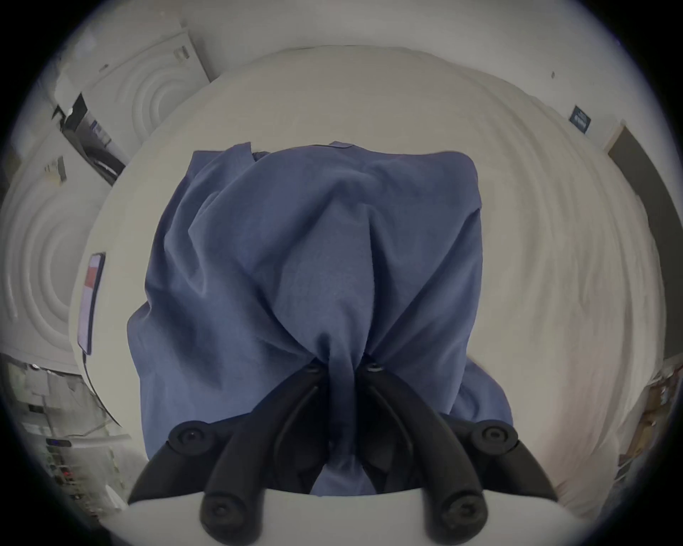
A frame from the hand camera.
Looking at the spot at (473, 146) and the spot at (373, 400), what sits nearer the lens is the spot at (373, 400).
Seen from the camera, the spot at (415, 136) lies at a depth of 16.8 cm.
Between the spot at (318, 367) and the spot at (519, 258), the lens is nearest to the spot at (318, 367).
From the viewpoint of this photo, the spot at (512, 192) is 14.2 cm away.
In the real scene, the spot at (415, 136) and the spot at (473, 146) are separated by 7.0 cm, point to point.
The spot at (373, 400) and the spot at (512, 192) sit about 21.7 cm from each other.
Measured from the camera, the spot at (347, 119) is 18.3 cm away.
